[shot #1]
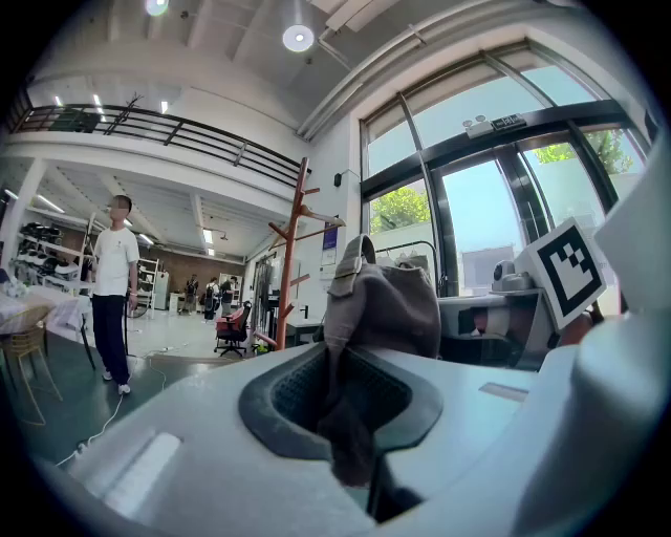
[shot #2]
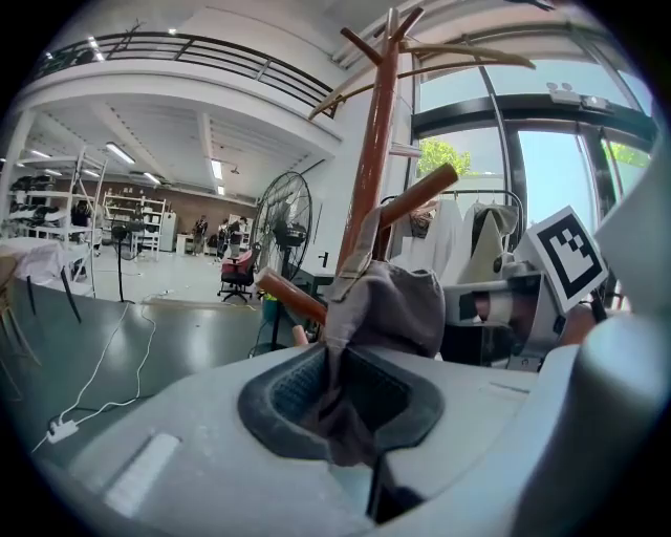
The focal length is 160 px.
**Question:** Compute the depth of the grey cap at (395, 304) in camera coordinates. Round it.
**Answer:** 0.1 m.

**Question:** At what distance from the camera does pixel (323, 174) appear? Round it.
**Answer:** 2.2 m.

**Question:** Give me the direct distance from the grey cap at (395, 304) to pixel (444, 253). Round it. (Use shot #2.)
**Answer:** 0.8 m.

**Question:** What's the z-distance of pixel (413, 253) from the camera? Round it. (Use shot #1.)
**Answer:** 1.1 m.

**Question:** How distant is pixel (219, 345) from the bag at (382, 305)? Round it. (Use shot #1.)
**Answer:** 3.9 m.

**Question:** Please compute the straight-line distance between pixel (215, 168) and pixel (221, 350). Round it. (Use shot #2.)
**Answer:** 3.4 m.

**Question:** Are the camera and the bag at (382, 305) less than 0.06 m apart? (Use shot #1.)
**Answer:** No.

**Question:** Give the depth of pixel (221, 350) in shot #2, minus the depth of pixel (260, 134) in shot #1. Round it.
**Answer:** -1.2 m.

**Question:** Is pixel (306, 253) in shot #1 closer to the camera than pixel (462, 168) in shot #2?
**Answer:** No.

